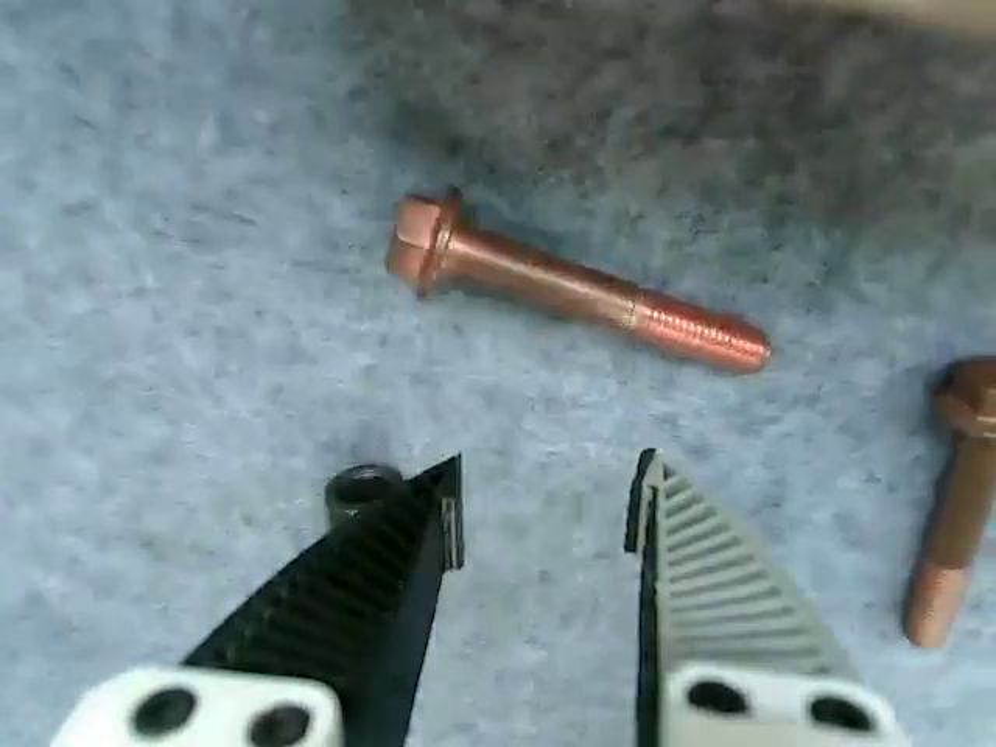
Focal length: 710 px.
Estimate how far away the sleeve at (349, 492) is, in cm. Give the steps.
True span ≈ 1.7 cm
Edges: (325, 506), (393, 468)
Apparent span = sqrt((393 - 325)^2 + (506 - 468)^2) = 78 px
Depth = focal length * true span / apparent span = 710 * 1.7 / 78 = 15.5 cm
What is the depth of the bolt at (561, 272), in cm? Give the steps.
True span ≈ 6.3 cm
Edges: (394, 232), (739, 315)
Apparent span = sqrt((739 - 394)^2 + (315 - 232)^2) = 355 px
Depth = focal length * true span / apparent span = 710 * 6.3 / 355 = 12.6 cm
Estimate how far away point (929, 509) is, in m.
0.148
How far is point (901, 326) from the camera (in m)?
0.127
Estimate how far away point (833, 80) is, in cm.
10.6
